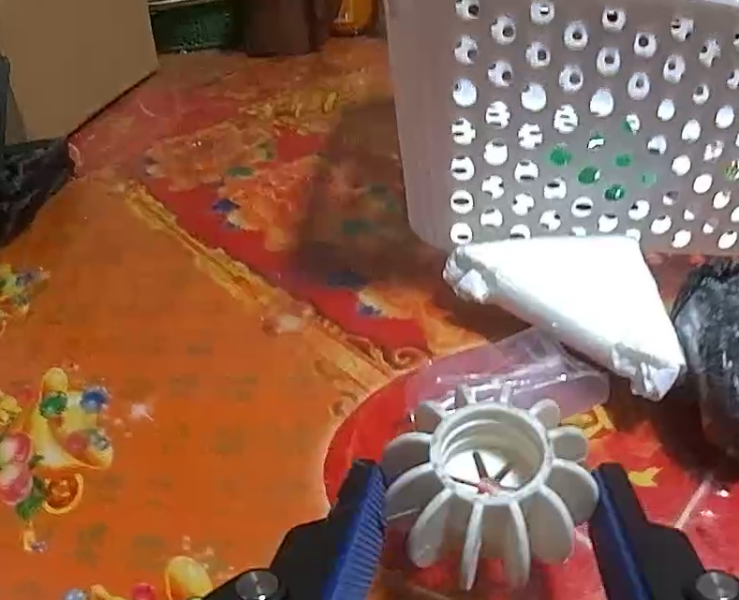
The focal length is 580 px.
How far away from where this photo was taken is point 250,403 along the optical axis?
0.196 m

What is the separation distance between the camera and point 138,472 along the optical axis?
0.177 metres

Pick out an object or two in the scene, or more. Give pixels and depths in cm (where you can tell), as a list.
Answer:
- clear plastic bag [511,372]
- white folded cloth [577,297]: 18.4 cm
- white perforated basket [671,128]: 17.4 cm
- round table [127,315]: 24.0 cm

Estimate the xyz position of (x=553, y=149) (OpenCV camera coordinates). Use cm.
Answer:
(6.3, -5.4, 18.9)

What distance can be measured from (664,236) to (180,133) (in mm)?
331

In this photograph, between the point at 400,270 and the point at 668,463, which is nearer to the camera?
the point at 668,463

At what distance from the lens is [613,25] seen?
0.153 metres

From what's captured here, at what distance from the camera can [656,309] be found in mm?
172

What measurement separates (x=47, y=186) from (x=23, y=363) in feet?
0.538

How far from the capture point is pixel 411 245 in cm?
25.9

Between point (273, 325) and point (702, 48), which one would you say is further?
point (273, 325)

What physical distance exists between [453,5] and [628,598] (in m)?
0.163

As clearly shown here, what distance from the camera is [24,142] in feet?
1.221

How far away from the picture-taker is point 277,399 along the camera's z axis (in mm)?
197

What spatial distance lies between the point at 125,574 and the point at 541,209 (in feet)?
0.626

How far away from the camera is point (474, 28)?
164 mm

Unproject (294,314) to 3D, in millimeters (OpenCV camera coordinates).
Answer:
(-30, 6, 229)

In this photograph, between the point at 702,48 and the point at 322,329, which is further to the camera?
the point at 322,329
